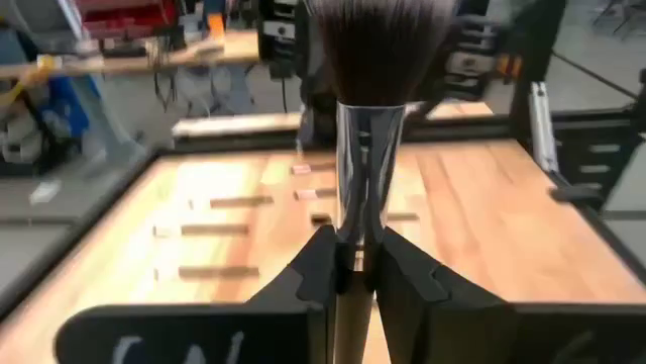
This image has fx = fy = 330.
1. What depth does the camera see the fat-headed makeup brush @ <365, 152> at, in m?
0.07 m
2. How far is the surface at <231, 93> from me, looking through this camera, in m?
2.34 m
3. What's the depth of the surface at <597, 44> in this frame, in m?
3.38 m
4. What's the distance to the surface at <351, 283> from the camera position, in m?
0.09 m
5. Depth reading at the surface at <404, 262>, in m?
0.08 m
